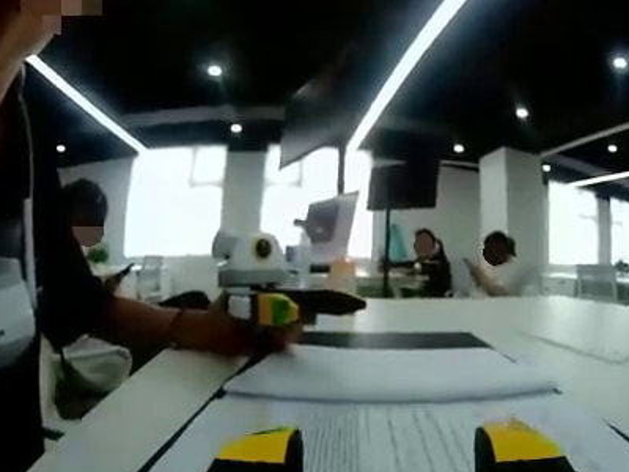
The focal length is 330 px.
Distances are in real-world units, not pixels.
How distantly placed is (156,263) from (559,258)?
19.255ft

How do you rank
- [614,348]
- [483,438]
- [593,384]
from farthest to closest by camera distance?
[614,348]
[593,384]
[483,438]

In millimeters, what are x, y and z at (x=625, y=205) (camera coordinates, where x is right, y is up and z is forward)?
(6051, 860, 4488)

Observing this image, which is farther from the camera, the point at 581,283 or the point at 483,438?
the point at 581,283

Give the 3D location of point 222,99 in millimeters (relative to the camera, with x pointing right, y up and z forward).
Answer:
(-1219, 1705, 3862)

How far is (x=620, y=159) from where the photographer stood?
3.556 metres

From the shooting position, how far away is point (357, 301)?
344 millimetres

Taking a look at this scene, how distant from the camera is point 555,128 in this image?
3445mm

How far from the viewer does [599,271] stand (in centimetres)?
209.3

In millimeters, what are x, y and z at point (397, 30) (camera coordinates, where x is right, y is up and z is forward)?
(622, 1877, 2537)

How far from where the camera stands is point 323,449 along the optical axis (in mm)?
181

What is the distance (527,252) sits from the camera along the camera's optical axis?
12.579 feet

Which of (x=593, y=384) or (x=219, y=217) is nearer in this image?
(x=593, y=384)

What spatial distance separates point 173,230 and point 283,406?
16.274ft

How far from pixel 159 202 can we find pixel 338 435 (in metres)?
5.226

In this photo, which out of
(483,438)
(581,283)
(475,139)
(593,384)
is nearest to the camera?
(483,438)

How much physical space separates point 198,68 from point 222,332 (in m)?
3.647

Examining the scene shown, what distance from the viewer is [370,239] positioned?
15.065 feet

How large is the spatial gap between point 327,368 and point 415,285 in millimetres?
2243

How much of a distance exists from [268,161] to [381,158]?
169.0 cm

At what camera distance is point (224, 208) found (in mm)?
4816

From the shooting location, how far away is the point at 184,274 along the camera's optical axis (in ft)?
14.836

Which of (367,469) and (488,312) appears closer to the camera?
(367,469)
